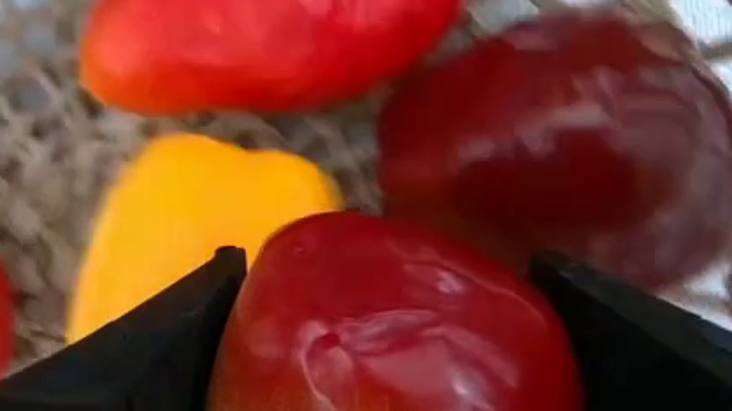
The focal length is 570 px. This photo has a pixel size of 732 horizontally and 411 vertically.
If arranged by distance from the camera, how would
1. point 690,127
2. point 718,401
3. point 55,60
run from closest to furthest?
point 718,401 < point 690,127 < point 55,60

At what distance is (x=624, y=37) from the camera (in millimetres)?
131

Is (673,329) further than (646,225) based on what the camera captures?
No

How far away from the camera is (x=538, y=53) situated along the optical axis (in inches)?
5.22

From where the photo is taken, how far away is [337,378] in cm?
7.2

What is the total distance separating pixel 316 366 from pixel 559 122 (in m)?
0.082

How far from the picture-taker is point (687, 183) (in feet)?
0.415

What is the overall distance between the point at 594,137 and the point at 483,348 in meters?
0.068

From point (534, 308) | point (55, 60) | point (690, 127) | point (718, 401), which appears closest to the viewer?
point (718, 401)

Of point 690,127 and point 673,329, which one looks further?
point 690,127

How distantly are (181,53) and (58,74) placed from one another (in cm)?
8.8

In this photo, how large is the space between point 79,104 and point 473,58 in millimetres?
144

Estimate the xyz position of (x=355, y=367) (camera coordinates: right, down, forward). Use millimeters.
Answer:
(-1, 20, 72)

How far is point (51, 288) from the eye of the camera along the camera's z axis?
19.7 centimetres

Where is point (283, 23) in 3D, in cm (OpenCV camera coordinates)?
(-2.1, -4.5, 13.8)

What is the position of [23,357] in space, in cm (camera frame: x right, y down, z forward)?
(-11.6, 5.2, 19.0)

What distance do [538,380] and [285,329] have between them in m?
0.035

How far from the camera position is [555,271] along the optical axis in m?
0.098

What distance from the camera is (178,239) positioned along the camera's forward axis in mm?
120

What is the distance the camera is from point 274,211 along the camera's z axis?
4.90 inches

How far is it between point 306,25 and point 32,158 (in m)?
0.127

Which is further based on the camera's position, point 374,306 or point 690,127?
point 690,127

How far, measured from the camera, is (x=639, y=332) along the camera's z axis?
76 millimetres
